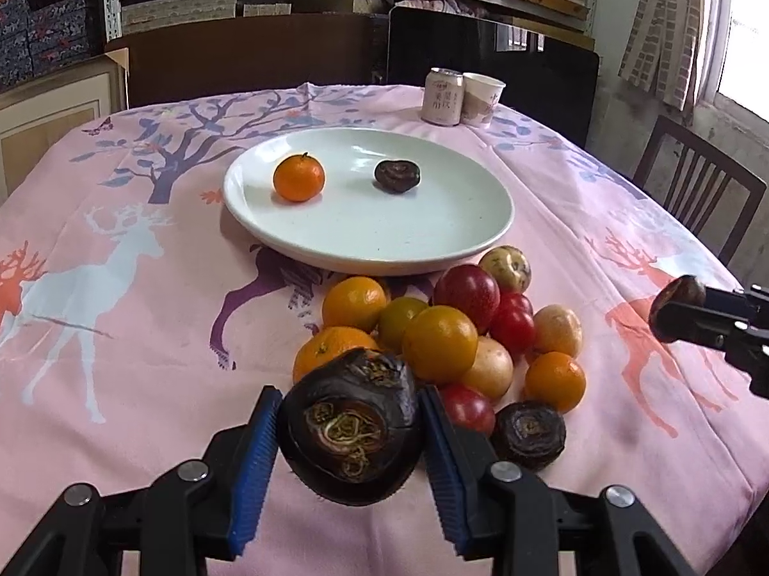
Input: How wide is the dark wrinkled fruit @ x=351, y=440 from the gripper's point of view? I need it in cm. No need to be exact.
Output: 4cm
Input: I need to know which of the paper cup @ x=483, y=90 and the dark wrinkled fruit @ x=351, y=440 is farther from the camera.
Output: the paper cup
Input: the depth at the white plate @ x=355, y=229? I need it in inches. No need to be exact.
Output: 13in
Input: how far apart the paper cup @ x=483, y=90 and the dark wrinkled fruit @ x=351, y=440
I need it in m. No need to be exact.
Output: 0.62m
